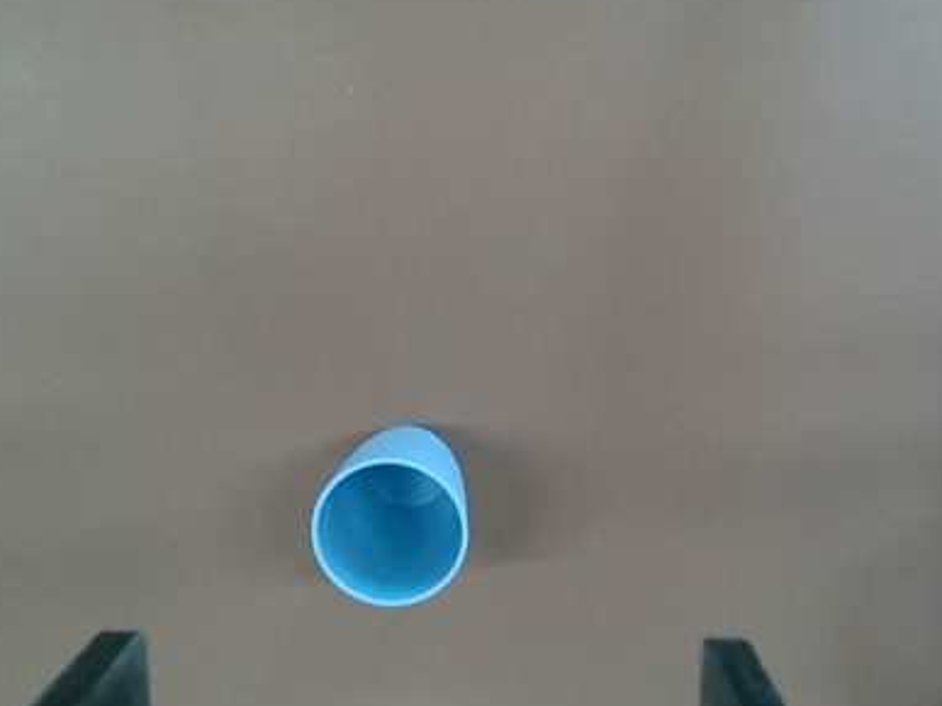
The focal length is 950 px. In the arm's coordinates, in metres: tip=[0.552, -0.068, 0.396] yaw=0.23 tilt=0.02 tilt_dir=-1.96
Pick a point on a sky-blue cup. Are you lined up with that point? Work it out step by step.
Sky-blue cup: at (388, 522)
Spot straight below the gripper: (479, 329)
Error right in the image ≈ -0.054 m
Error up in the image ≈ -0.109 m
Image right, in the arm's axes = (cos(yaw), sin(yaw)) = (cos(0.23), sin(0.23)) = (0.974, 0.228)
Image up, in the arm's axes = (-sin(yaw), cos(yaw)) = (-0.228, 0.974)
Move = error right · image right + error up · image up = -0.054 · (0.974, 0.228) + (-0.109) · (-0.228, 0.974) = (-0.028, -0.118) m
Goal = tip + move = (0.552, -0.068) + (-0.028, -0.118) = (0.524, -0.186) m
Distance to move = √((-0.028)² + (-0.118)²) = 0.121 m
Lined up (within 0.02 m)? 0.121 ≥ 0.02, so no
